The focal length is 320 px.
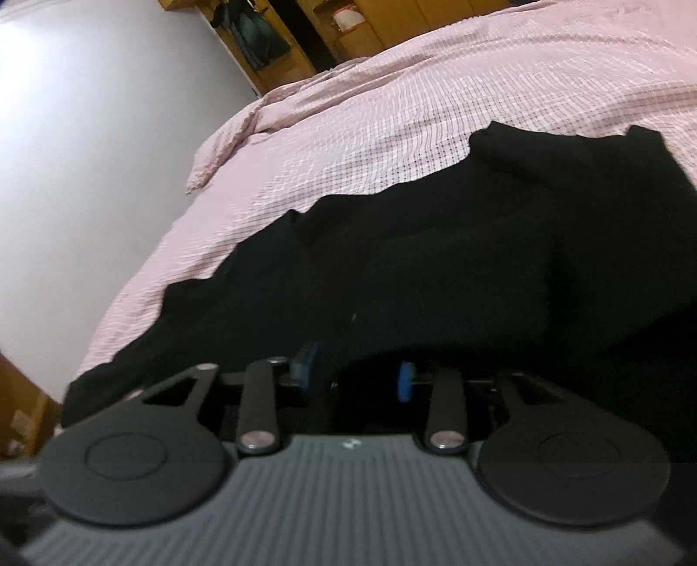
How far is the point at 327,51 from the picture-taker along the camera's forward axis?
108.47 inches

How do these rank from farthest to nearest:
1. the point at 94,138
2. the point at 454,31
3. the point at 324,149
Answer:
the point at 94,138 > the point at 454,31 > the point at 324,149

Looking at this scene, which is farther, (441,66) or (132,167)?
(132,167)

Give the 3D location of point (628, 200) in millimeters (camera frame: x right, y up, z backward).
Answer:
(163, 44, -138)

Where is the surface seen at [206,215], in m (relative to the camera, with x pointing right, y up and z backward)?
(-0.320, 0.129, -0.651)

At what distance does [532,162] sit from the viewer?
0.20 m

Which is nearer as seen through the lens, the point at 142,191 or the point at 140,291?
the point at 140,291

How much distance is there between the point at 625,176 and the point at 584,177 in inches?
1.21

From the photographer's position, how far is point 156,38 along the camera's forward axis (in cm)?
201.8

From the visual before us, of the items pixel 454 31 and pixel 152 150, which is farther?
pixel 152 150

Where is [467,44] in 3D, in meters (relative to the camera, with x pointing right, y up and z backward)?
(0.287, 0.582, -0.635)

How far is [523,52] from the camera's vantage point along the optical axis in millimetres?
410

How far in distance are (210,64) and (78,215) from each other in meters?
2.20

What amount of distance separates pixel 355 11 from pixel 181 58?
1682 millimetres

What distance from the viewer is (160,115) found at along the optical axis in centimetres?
204.1

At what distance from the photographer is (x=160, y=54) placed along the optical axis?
6.797ft

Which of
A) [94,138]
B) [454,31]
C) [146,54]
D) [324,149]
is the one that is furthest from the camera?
[146,54]

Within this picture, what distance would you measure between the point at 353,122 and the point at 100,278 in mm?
1807

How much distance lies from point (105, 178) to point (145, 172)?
32.7 cm

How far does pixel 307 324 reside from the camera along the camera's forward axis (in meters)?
0.22

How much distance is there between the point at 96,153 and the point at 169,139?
26.21 inches

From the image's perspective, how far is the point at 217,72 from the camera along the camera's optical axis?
2682mm

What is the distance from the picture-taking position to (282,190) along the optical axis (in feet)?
1.46
